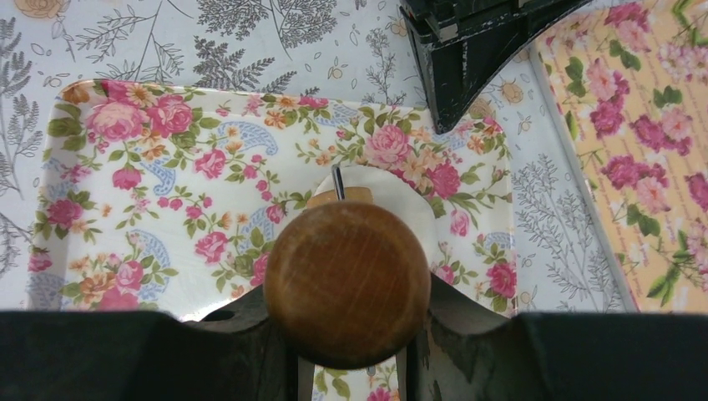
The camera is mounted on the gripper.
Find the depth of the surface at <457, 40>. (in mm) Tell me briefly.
About 196 mm from the camera.

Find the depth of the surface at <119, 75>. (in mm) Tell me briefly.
About 231 mm from the camera.

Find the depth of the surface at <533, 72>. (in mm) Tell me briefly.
About 303 mm from the camera.

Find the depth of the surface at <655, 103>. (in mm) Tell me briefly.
About 324 mm from the camera.

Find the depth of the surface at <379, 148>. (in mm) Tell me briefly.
About 261 mm from the camera.

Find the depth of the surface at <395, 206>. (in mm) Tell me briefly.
About 252 mm from the camera.

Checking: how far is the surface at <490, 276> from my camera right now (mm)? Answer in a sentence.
The camera is 264 mm from the surface at <490, 276>.

